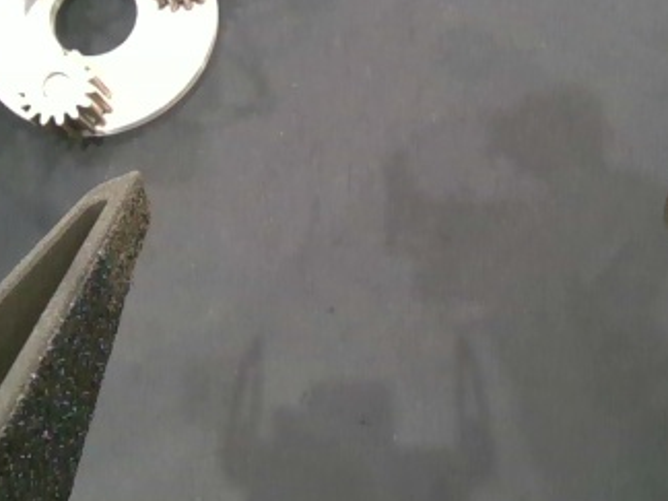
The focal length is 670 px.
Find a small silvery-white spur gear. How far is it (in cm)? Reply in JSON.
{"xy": [69, 102], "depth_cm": 34.9}
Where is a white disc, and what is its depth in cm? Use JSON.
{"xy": [151, 71], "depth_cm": 36.4}
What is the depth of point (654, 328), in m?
0.342
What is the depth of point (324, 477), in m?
0.331
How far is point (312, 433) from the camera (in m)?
0.335
